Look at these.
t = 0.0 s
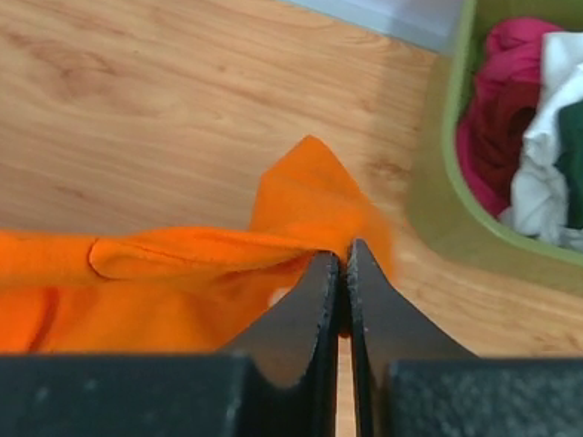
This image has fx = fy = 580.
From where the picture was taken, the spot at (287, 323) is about 9.1 cm away.
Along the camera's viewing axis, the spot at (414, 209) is 52.5 cm out.
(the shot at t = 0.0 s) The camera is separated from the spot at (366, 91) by 58.4 cm.
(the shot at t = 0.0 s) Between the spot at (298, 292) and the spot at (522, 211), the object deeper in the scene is the spot at (522, 211).
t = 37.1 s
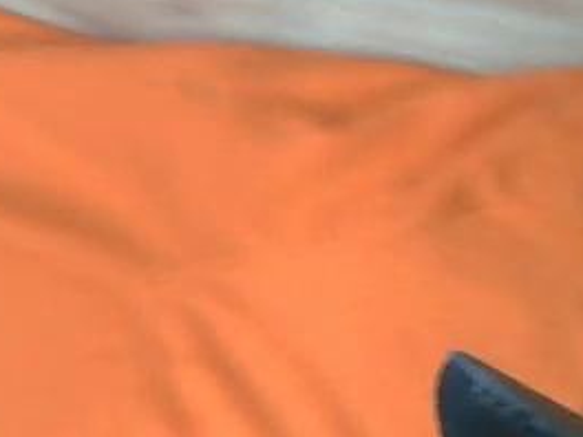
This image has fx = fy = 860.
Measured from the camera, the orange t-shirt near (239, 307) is 35.3 cm away.
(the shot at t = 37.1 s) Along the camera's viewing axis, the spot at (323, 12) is 34.4 cm out.
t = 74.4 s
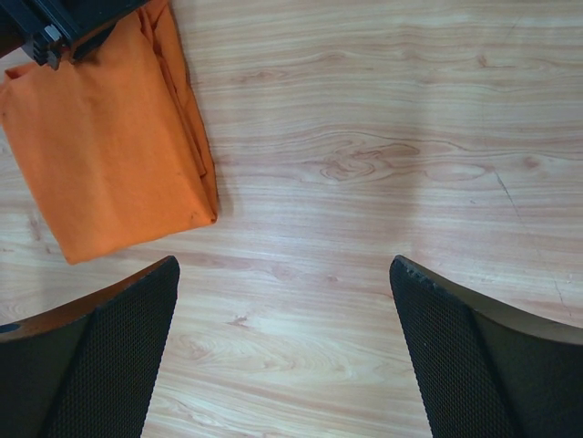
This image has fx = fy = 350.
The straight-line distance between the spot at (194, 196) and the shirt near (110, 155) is 9.5 cm.
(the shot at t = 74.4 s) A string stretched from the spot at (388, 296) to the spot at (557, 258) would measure 13.1 cm.
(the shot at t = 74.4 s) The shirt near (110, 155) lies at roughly 33.0 cm from the camera.
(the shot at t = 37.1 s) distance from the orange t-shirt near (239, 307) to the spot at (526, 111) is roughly 13.4 cm
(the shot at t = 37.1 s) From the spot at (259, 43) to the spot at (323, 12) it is 2.9 cm.
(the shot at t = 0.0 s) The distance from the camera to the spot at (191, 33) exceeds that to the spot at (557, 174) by 13.2 cm.
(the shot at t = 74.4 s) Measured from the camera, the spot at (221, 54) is 31.8 cm away.
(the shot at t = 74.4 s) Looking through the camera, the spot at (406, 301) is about 13.0 cm away.
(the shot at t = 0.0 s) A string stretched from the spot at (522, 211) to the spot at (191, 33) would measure 36.3 cm.
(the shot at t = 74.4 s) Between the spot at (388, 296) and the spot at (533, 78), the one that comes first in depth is the spot at (533, 78).
